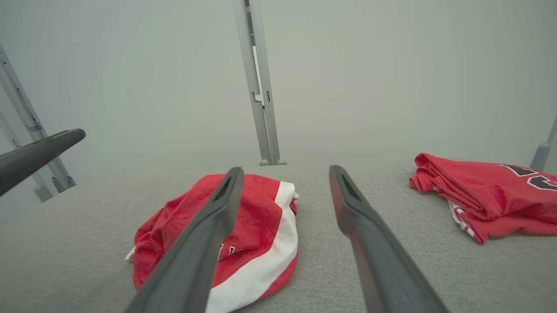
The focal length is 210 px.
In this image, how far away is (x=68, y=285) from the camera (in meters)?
0.261

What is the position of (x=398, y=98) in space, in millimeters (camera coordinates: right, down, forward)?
(381, -186, 685)

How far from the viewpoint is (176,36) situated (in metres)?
0.710

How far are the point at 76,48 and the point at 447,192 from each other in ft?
3.951

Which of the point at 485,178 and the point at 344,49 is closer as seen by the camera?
the point at 485,178

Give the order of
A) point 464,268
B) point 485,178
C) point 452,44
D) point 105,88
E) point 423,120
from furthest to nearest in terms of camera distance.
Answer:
point 105,88, point 423,120, point 452,44, point 485,178, point 464,268

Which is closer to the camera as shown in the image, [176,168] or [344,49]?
[344,49]

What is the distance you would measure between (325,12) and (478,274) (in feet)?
2.229

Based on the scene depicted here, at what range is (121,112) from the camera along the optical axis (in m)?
0.859

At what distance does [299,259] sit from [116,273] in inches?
9.31

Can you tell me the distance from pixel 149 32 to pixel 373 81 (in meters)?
0.764

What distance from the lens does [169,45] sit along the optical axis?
0.725 m

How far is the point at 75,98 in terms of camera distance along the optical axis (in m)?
0.862

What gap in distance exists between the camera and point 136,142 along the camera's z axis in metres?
0.910

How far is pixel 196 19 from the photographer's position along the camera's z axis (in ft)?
2.231

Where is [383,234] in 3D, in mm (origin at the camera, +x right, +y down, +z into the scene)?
(33, 25, 68)

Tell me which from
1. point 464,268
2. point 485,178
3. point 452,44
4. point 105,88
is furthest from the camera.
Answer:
point 105,88

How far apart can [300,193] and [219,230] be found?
303 millimetres

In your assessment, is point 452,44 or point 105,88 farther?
point 105,88

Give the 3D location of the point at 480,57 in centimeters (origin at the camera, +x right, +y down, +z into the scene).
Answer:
(58.8, -29.0, 60.6)

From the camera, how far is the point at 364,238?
0.227ft

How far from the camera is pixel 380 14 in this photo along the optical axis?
60.0 centimetres

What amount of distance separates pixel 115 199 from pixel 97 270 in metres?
0.205
